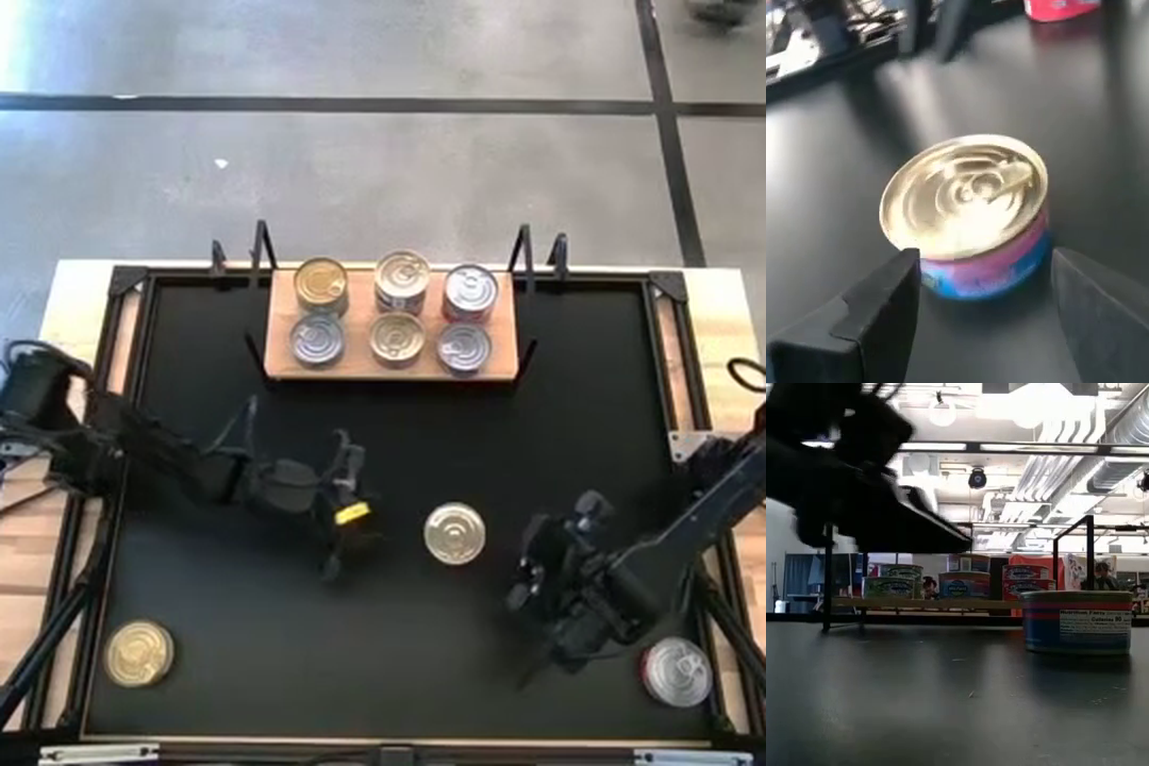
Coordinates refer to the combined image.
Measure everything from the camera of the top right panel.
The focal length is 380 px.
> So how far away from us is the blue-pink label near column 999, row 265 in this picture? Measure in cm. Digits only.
16.4
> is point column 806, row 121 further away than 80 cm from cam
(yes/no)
no
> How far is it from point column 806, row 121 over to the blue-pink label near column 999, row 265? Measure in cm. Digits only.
31.3
